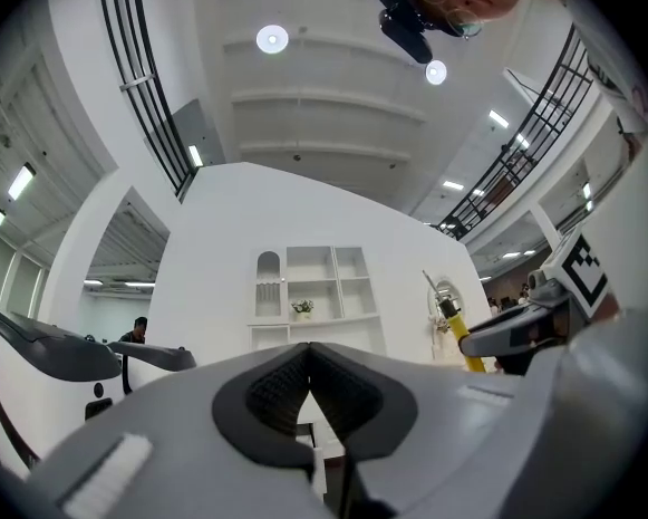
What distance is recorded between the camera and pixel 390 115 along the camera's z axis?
385.2 cm

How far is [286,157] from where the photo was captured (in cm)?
461.7

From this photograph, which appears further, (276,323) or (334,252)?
(334,252)

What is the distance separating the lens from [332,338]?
1.350m

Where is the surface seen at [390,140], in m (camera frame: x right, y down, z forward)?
(2.137, -3.705, 4.482)

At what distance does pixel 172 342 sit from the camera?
1.050 m

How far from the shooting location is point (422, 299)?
1.671 meters

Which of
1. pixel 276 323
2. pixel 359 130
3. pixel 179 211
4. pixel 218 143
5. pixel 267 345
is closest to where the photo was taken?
pixel 276 323

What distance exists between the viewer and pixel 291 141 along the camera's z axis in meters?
4.232

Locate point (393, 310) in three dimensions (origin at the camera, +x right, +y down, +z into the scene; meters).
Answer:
(0.678, 0.497, 1.555)

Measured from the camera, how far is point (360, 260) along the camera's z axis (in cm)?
155.8

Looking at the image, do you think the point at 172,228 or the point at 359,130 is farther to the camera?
the point at 359,130

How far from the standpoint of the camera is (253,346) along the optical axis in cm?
105.9

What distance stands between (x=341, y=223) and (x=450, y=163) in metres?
5.242

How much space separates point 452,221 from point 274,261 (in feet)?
18.854

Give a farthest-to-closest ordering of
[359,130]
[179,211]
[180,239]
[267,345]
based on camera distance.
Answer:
[359,130]
[179,211]
[180,239]
[267,345]

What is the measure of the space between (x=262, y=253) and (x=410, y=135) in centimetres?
589.0

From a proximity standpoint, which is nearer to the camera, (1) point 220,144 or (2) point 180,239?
(2) point 180,239

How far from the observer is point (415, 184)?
212.56 inches

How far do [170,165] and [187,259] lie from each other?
1509 millimetres

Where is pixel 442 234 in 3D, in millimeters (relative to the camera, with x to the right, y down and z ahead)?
(1778, -369, 2268)

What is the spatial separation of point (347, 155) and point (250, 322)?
542.3 centimetres

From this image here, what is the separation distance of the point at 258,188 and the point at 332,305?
178.4cm
